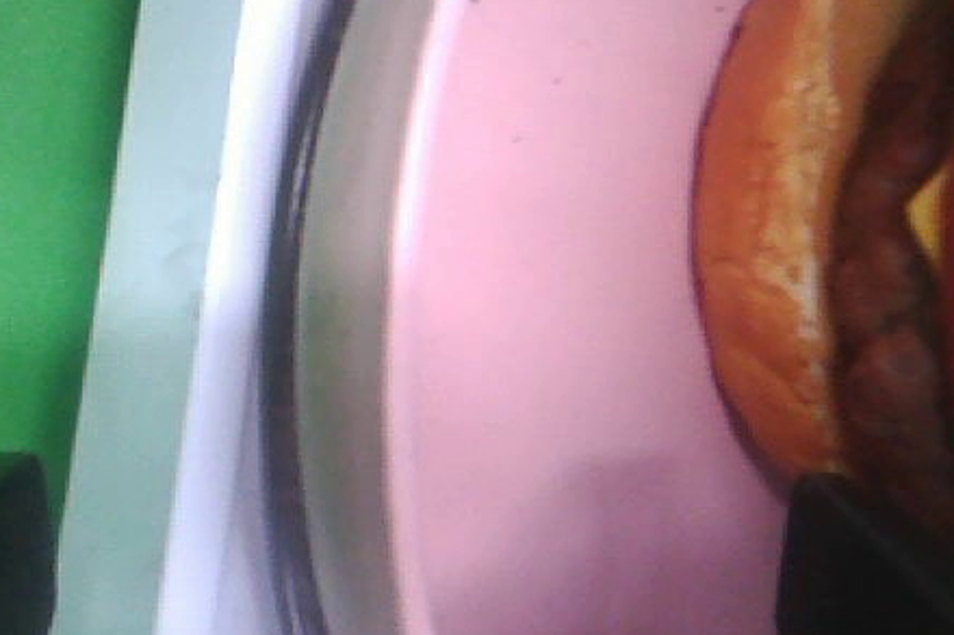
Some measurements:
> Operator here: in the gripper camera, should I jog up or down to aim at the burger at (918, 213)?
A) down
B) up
B) up
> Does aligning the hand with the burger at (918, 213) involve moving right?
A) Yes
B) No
A) Yes
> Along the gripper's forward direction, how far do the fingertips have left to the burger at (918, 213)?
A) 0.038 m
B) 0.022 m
A) 0.038 m
